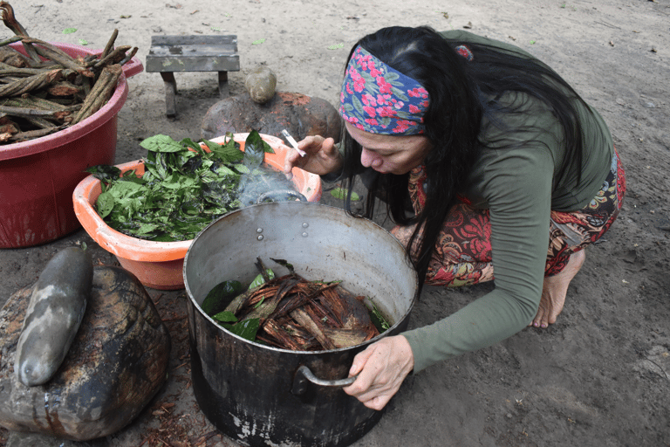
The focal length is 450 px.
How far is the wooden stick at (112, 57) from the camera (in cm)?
276.0
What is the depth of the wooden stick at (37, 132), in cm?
230.9
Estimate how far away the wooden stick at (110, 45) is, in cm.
279.3
